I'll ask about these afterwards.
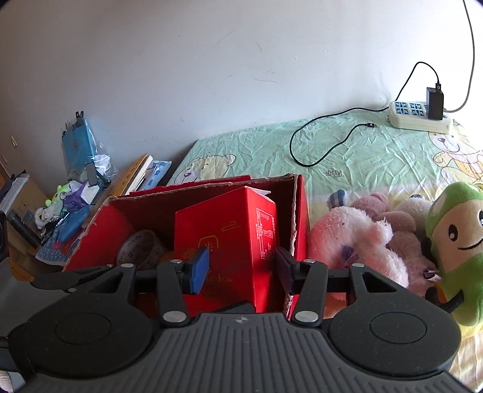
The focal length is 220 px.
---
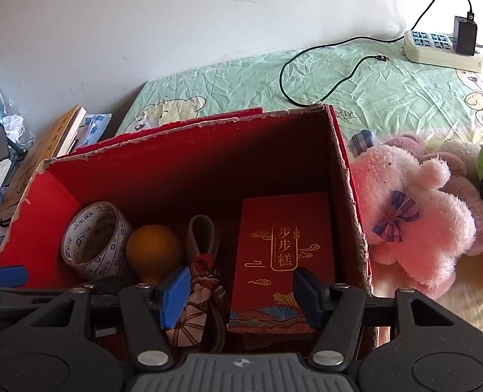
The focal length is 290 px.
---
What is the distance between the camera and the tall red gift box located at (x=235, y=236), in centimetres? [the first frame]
13.5

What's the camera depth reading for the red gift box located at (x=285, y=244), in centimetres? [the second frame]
23.9

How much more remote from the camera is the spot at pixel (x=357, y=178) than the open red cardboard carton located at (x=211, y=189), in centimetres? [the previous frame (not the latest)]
10.7

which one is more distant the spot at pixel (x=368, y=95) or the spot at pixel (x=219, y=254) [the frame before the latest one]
spot at pixel (x=368, y=95)

